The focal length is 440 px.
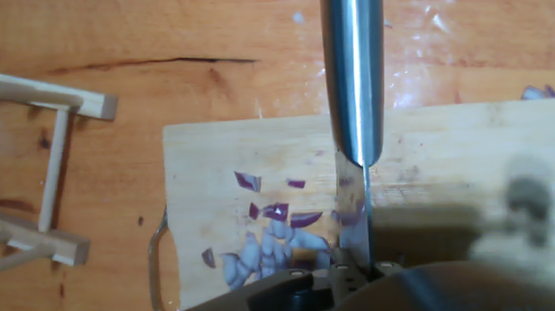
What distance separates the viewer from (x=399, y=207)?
1.013 feet

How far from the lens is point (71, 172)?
1.224 ft

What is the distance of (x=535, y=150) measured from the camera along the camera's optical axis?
29.4 centimetres

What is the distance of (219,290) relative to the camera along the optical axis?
33.3cm

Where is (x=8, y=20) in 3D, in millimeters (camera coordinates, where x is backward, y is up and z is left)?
(-381, 117, 234)

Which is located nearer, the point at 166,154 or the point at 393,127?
the point at 393,127

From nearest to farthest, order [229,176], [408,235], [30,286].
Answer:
[408,235]
[229,176]
[30,286]

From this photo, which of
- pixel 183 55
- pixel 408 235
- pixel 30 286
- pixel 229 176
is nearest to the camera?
pixel 408 235

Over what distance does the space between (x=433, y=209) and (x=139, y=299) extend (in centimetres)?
24.5

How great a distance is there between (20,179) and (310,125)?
0.26 metres

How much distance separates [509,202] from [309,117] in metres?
0.15

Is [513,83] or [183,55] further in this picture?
[183,55]

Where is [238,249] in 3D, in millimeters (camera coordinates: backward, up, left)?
(-328, -71, 29)

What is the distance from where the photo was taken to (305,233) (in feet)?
1.04

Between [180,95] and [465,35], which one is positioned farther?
[180,95]

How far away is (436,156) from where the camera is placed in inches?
11.97

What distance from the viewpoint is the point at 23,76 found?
37.9cm

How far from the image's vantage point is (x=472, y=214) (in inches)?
11.83

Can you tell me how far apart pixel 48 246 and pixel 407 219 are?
0.915ft

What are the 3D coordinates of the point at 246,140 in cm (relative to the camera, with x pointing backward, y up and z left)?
(-32.8, 1.1, 2.3)

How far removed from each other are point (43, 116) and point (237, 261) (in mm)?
210

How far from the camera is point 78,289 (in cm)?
37.4

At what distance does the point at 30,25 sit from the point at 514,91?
0.39 metres
